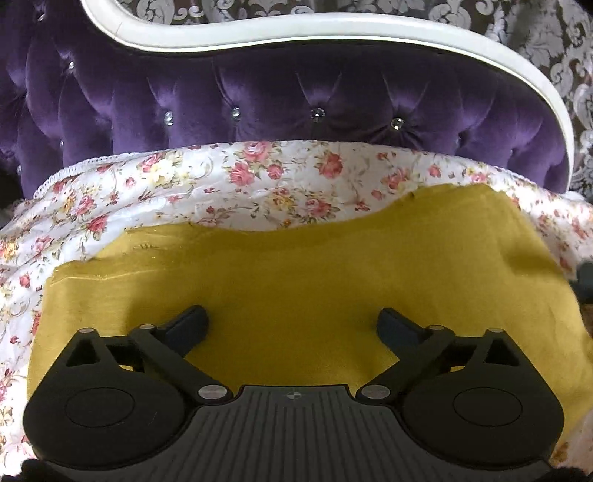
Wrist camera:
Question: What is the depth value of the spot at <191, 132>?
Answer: 314 millimeters

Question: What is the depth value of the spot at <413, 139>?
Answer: 292 millimeters

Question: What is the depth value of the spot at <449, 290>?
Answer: 168 millimeters

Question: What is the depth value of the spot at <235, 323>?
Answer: 147 millimeters

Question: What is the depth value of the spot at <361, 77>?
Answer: 260 millimeters

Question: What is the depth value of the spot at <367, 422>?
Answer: 51 millimeters

